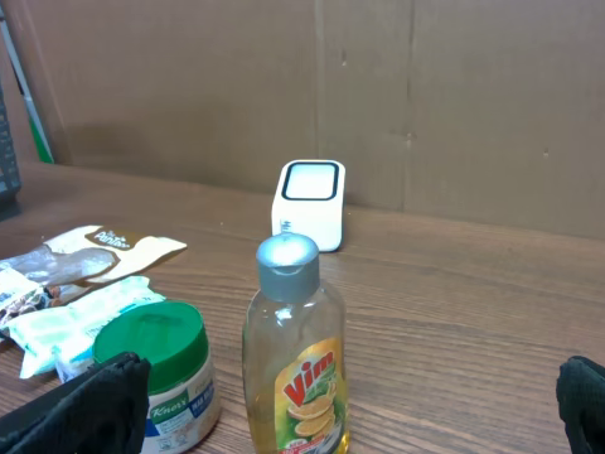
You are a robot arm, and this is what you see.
Input: Of the green lid and the bottle near (295,376), which do my fingertips lie closer to?
Output: The bottle is the closer one.
